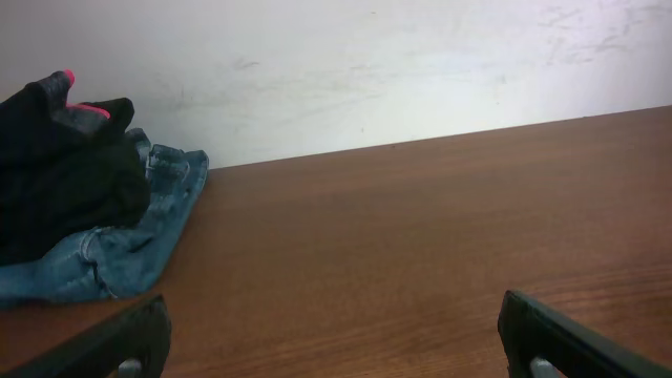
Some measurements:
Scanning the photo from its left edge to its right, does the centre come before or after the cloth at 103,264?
after
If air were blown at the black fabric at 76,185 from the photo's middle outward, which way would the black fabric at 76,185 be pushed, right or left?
left
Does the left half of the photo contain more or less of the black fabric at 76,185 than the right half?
more
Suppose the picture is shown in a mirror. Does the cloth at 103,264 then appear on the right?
yes
